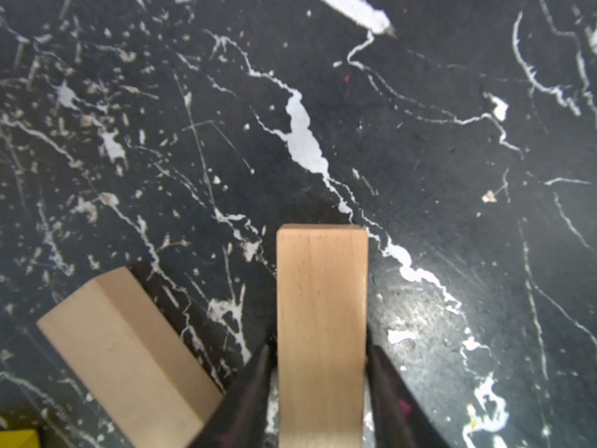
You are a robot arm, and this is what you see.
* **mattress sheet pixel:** not visible
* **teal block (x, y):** not in view
